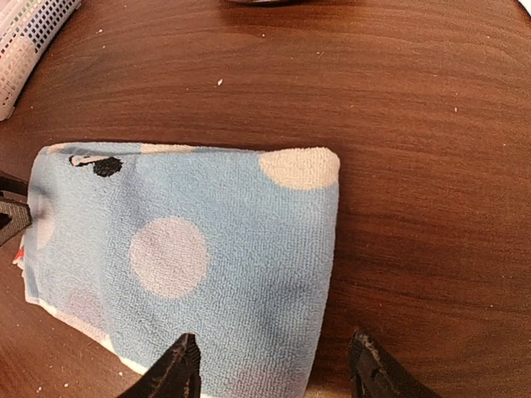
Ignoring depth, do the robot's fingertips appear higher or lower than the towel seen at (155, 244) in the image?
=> lower
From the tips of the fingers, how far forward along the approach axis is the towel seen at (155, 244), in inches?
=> 2.2 inches
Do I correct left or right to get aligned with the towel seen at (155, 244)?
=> left
